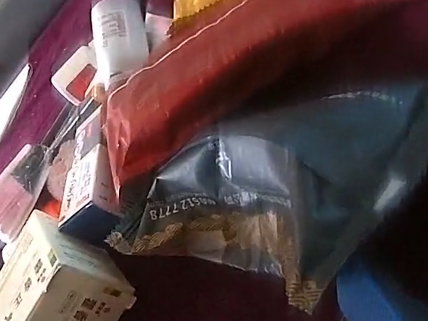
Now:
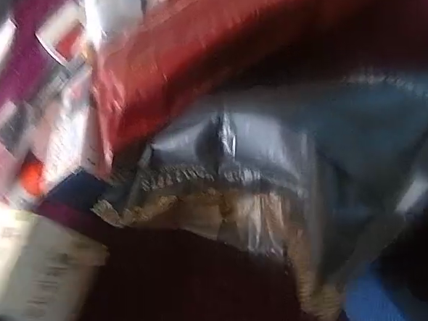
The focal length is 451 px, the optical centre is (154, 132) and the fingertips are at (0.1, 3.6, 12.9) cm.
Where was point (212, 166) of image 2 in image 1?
[213, 191]
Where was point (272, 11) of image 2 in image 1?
[264, 45]
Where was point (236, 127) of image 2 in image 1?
[230, 151]
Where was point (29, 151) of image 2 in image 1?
[44, 189]
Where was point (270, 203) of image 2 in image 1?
[268, 221]
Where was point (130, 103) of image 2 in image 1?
[136, 139]
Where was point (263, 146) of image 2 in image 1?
[254, 165]
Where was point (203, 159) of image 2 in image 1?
[204, 185]
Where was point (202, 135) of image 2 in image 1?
[201, 162]
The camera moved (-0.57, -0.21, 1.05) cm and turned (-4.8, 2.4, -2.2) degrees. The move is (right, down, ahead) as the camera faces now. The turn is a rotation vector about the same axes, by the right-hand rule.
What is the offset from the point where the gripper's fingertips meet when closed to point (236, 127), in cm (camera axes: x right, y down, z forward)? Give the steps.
Match in image 1: (230, 151)
Lens distortion: small
Corrected for the turn = (230, 151) rotated by (4.8, -2.4, 2.2) degrees = (211, 116)
Parallax in x = 211 - 236 = -25 px
Pixels from centre = 211 - 154 = 57 px
Depth = (focal length × move right - pixels from centre × move ahead) / parallax = (451 × (-0.57) - 57 × 1.05) / (-25) = (-257.07 - 59.85) / (-25) = -316.92 / (-25) = 12.7 cm
Right of the camera = (x - centre x) × depth / focal length = (236 - 154) × 12.7 / 451 = 2.3 cm
Down from the camera = (y - centre y) × depth / focal length = (127 - 132) × 12.7 / 451 = -0.1 cm
Offset = (right, down, depth) - fingertips = (2.3, -0.1, 12.7) - (0.1, 3.6, 12.9) = (2.2, -3.7, -0.2) cm
Is that point where the fingertips would close? no
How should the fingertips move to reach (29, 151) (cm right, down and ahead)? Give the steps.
Match in image 1: (44, 189)
Lens distortion: small
Corrected for the turn = (44, 189) rotated by (4.8, -2.4, 2.2) degrees = (23, 147)
Parallax in x = 23 - 29 = -6 px, too small to triangulate
Estimated depth ≈ 27.7 cm
Right of the camera ≈ -7.9 cm
Down from the camera ≈ 1.2 cm
Offset = (right, down, depth) - fingertips = (-7.9, 1.2, 27.7) - (0.1, 3.6, 12.9) = (-8.0, -2.4, 14.8) cm
Is that point where the fingertips would close? no
